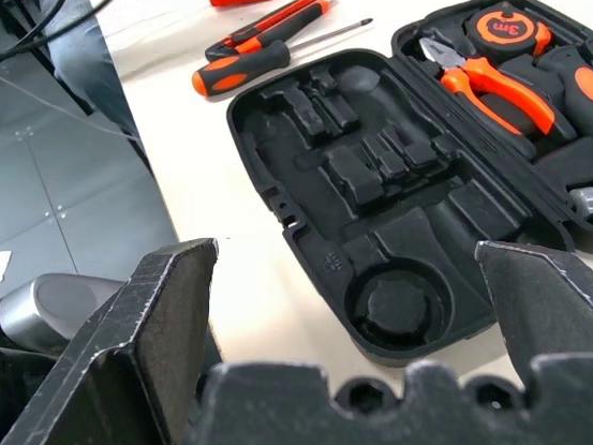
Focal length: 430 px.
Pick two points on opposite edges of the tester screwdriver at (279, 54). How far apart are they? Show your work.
True size ≈ 18.0 cm
Edge pixels: (194, 85), (371, 21)
Apparent size = √((371 - 194)² + (85 - 21)²) = 188 px
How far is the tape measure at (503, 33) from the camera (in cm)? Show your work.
True size ≈ 6.3 cm
Edge pixels: (474, 16), (537, 54)
Apparent size = √((537 - 474)² + (54 - 16)²) = 74 px
Depth = focal length · true size / apparent size = 430 · 6.3 / 74 = 36.6 cm
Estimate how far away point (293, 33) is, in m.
0.408
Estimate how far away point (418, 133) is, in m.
0.310
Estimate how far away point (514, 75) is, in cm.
31.6
